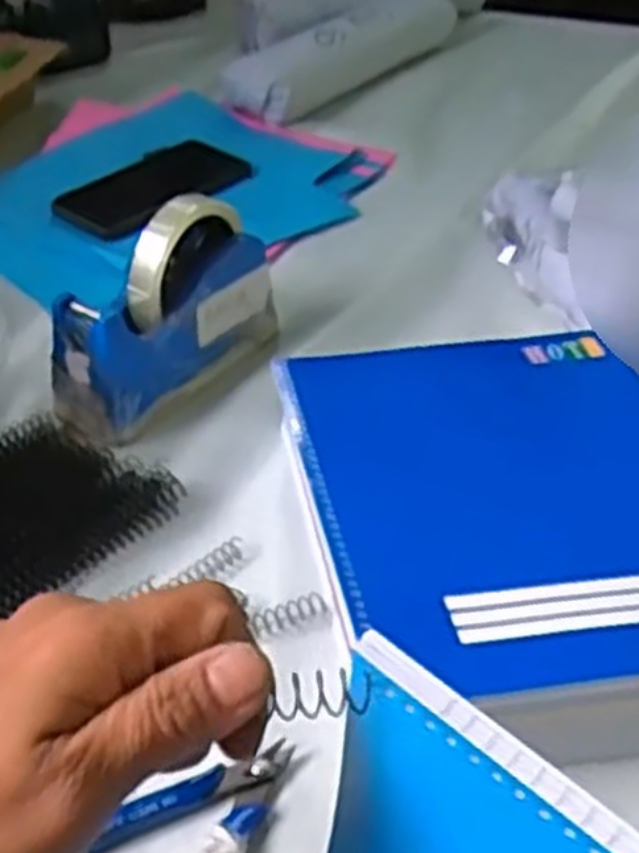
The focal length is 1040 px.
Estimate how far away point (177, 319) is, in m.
0.621
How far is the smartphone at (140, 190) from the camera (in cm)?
88.8
